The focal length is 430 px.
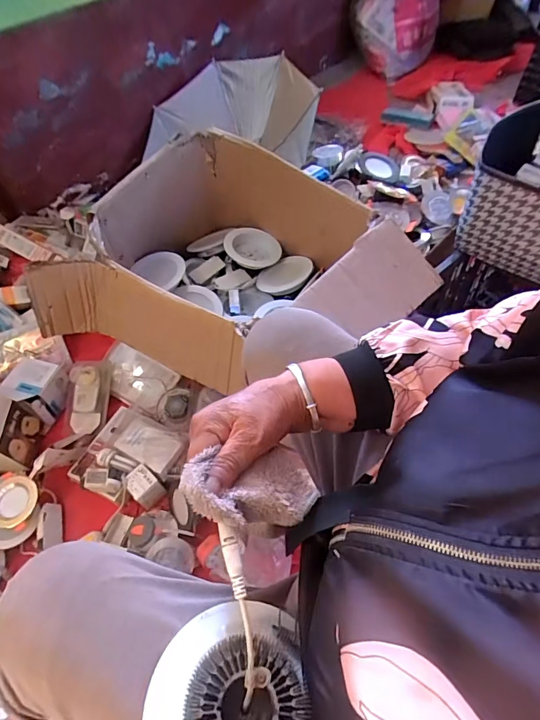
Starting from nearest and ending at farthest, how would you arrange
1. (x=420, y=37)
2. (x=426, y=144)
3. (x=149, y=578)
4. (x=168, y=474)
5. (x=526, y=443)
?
(x=526, y=443), (x=149, y=578), (x=168, y=474), (x=426, y=144), (x=420, y=37)

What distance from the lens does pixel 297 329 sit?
484 mm

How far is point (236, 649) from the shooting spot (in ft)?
0.921

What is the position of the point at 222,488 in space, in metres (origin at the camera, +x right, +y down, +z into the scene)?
(-0.034, 0.091, 0.301)

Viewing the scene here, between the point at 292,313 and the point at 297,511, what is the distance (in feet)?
0.810

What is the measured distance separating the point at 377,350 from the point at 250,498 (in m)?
0.168

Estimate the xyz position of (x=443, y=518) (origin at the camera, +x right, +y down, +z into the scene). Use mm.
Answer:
(87, 80, 215)

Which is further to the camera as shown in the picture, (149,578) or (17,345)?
(17,345)

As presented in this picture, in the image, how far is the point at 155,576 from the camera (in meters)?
0.372

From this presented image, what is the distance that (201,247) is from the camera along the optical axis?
108.6 centimetres

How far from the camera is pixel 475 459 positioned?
0.742 feet

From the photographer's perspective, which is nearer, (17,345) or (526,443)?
(526,443)

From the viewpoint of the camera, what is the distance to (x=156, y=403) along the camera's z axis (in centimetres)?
96.4

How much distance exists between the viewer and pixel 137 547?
75.8cm

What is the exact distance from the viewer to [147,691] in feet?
0.996

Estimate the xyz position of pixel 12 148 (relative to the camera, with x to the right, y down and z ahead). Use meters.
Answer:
(-0.767, -0.630, 1.270)

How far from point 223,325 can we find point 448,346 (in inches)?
15.10

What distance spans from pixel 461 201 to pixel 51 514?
3.397 ft

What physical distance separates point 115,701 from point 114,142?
160.8cm

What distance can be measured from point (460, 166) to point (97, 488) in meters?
1.514

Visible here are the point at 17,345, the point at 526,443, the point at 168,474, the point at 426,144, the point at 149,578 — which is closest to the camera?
the point at 526,443

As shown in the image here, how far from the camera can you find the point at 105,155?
4.826ft

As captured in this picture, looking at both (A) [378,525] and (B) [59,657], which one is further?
(B) [59,657]
